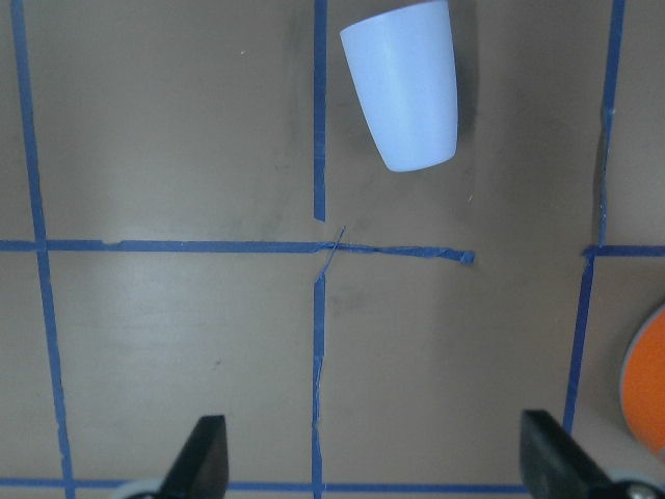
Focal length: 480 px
the spot at pixel 12,222 camera range: 42.0 cm.
the spot at pixel 317,141 depth estimate: 40.6 cm.
depth of the spot at pixel 291,406: 45.9 cm.
distance between the spot at pixel 88,270 and the spot at pixel 259,325: 16.0 cm.
